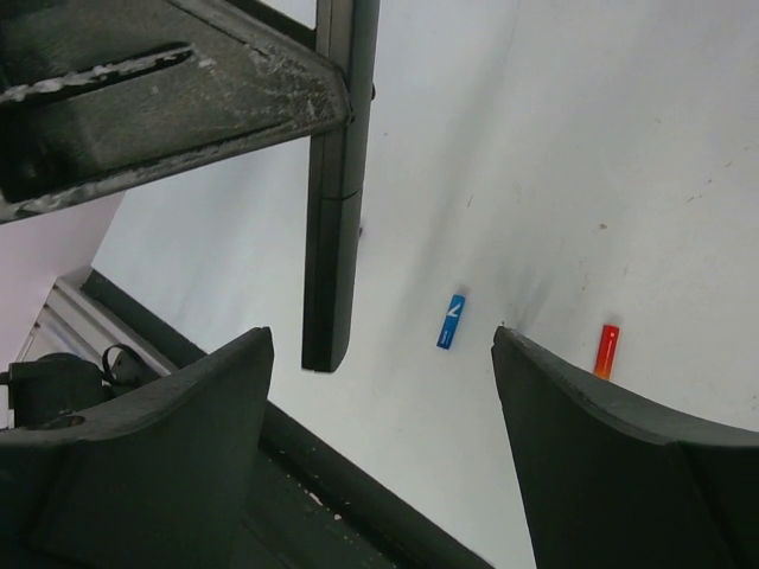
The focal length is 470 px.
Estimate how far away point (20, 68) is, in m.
0.10
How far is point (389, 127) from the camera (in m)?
0.44
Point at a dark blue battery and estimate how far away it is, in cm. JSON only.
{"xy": [457, 302], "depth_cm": 36.2}
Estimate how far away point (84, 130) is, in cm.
10.4
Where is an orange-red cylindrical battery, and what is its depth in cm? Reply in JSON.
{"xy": [610, 337], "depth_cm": 30.6}
